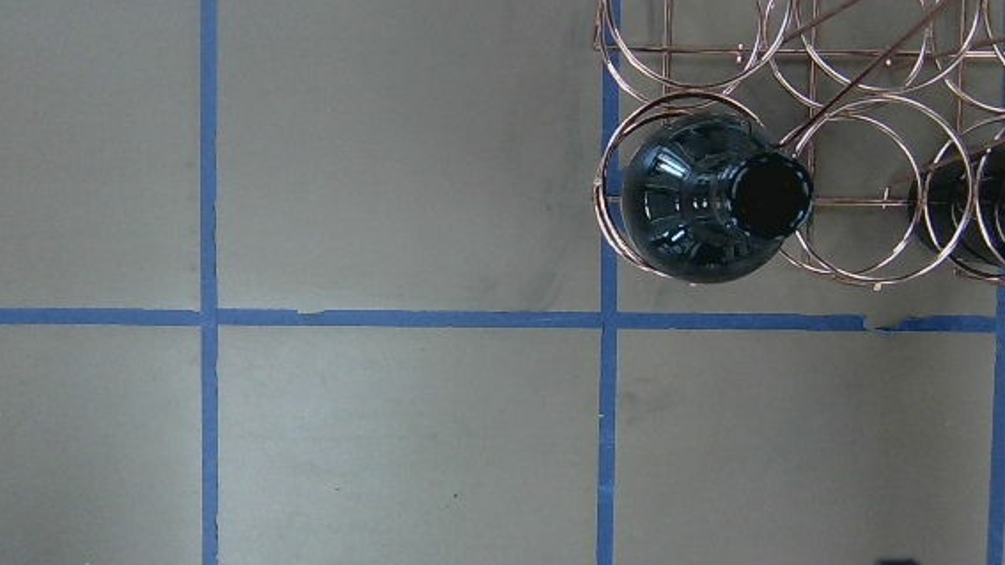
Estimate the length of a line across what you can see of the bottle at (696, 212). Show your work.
True span ≈ 6.8 cm
Edges: (650, 264), (763, 137)
Span in pixels = √((763 - 650)² + (264 - 137)²) = 170 px
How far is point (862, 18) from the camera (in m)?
0.487
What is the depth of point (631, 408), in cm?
50.0
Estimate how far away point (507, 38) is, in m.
0.491
